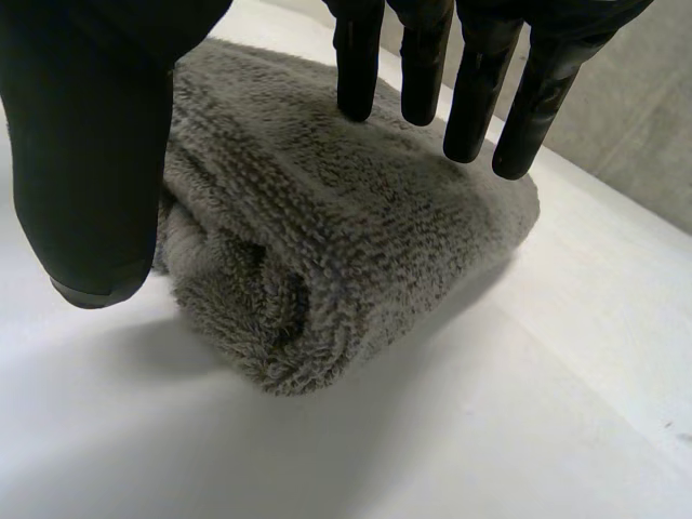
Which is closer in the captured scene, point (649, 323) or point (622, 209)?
point (649, 323)

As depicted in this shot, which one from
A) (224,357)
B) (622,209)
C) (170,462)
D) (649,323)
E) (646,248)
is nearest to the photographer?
(170,462)

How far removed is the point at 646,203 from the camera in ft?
2.03

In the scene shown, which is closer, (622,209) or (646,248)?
(646,248)

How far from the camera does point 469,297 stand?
21.9cm

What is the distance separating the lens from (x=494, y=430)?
155 mm

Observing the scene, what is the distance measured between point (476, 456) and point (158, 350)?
0.366 feet

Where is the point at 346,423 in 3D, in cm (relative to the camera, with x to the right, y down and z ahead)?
(0.1, 5.4, 13.8)

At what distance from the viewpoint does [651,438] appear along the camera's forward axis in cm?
18.5

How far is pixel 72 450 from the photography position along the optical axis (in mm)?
109

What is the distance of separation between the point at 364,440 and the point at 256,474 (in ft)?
0.12

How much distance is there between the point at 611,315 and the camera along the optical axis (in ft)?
0.87

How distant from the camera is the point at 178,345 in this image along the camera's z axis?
140 mm

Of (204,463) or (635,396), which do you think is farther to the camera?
(635,396)

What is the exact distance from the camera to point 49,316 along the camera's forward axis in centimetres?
13.5

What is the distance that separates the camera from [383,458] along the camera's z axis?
13.2cm

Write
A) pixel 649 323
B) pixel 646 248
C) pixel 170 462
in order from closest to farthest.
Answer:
pixel 170 462, pixel 649 323, pixel 646 248

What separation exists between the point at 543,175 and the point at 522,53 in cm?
32.6

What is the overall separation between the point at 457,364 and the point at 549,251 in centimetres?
17.7

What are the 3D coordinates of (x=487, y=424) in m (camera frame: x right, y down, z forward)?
(0.053, 0.062, 0.156)

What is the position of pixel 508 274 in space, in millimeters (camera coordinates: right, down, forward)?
(100, 11, 256)

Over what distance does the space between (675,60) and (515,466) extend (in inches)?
26.54

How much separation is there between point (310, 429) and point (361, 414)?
0.062 feet
